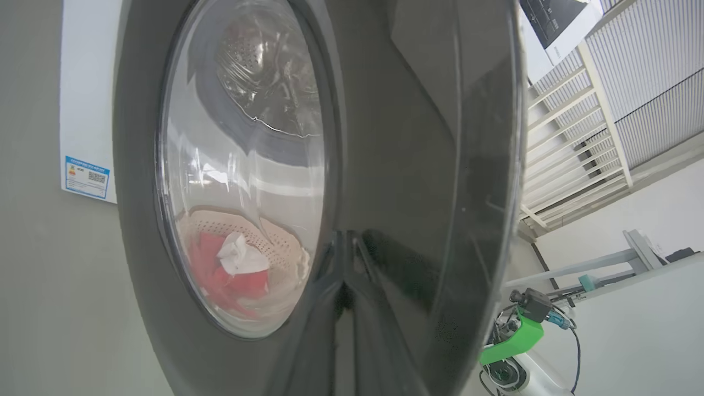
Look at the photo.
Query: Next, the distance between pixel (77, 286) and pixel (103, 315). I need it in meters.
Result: 0.08 meters
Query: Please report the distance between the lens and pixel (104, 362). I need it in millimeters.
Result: 456 millimeters
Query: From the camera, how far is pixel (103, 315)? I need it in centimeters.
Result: 49 centimeters
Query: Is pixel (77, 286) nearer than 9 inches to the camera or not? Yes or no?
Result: no
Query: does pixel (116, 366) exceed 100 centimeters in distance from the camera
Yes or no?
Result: no
